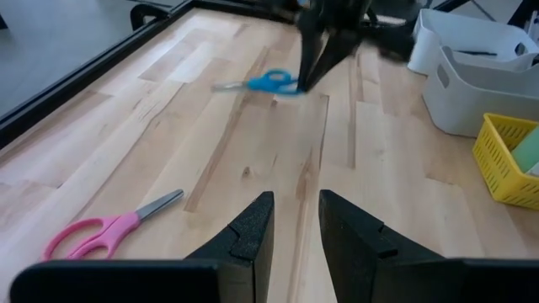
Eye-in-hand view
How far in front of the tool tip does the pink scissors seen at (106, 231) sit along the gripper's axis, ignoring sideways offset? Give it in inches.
~4.4 inches

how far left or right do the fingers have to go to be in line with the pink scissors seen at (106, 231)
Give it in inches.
left by 6.4 inches

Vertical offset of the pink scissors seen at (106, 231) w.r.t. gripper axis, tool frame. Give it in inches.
down by 3.8 inches

